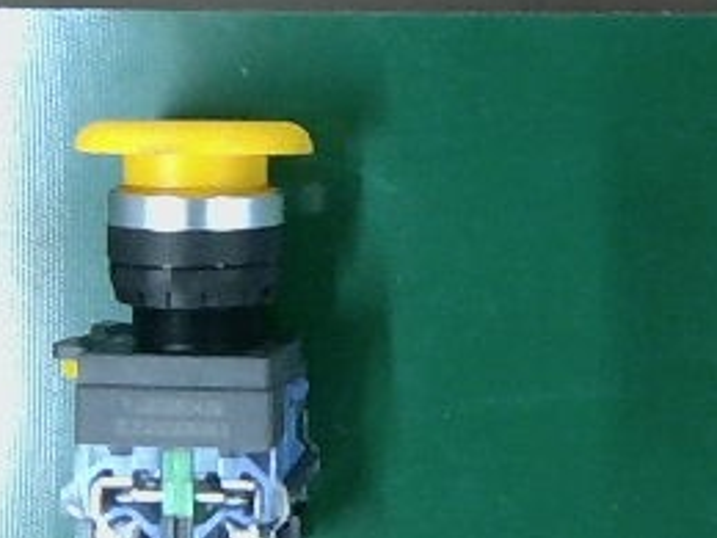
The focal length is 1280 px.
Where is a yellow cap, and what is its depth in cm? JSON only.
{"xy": [172, 155], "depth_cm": 21.8}
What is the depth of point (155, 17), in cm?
24.0
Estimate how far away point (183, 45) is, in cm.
24.0
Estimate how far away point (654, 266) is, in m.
0.238
